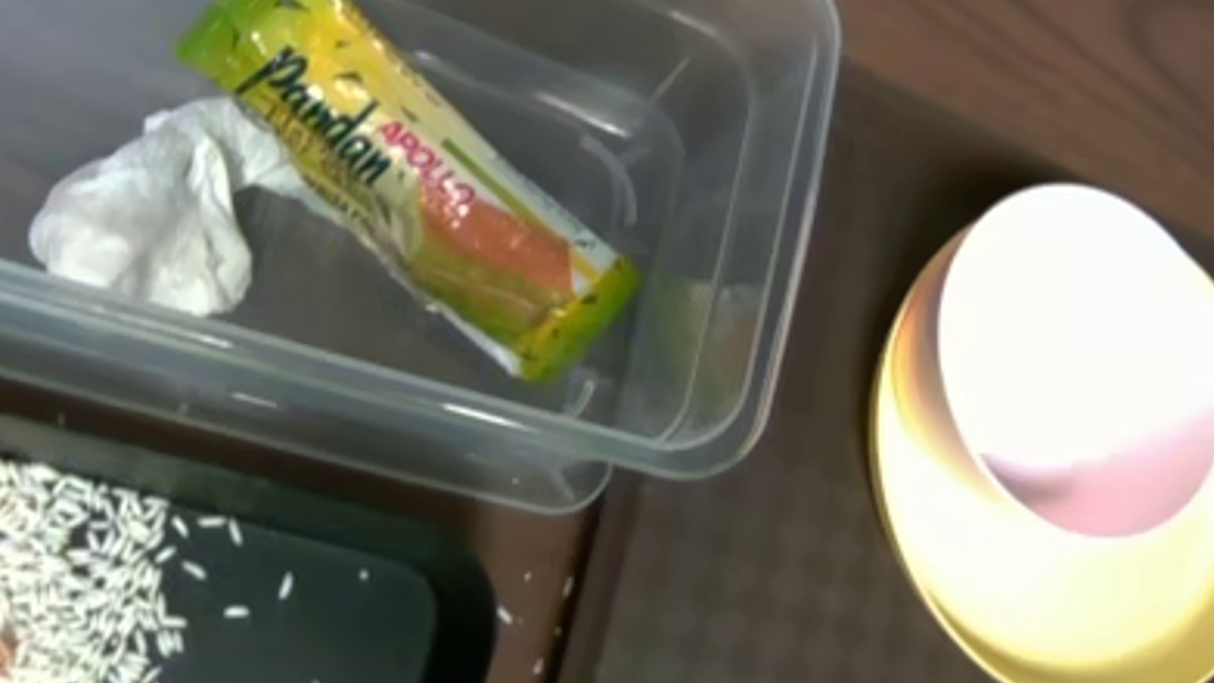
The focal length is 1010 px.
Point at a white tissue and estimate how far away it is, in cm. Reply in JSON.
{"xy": [138, 234], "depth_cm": 24.7}
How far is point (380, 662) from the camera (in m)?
0.286
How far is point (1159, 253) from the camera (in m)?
0.348
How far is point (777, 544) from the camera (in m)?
0.335
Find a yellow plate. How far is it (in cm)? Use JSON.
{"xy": [1103, 619], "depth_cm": 37.3}
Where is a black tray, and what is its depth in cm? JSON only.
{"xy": [380, 631], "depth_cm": 28.7}
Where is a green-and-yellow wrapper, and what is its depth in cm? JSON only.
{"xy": [476, 240], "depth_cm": 29.7}
